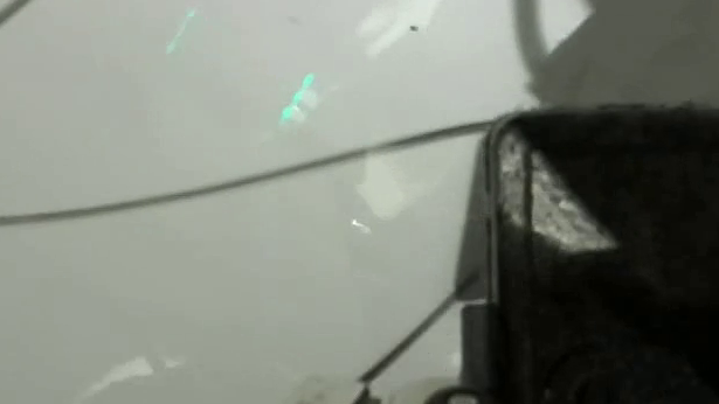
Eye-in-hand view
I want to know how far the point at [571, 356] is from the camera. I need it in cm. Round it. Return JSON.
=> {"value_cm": 13}
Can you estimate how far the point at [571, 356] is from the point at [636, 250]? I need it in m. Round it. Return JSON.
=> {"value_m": 0.02}
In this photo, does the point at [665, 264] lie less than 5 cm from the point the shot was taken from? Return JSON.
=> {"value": false}
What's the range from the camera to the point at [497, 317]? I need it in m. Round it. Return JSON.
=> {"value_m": 0.15}
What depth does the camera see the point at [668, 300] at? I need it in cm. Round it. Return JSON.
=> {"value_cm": 13}
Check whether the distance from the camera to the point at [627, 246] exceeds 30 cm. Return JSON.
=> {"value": false}
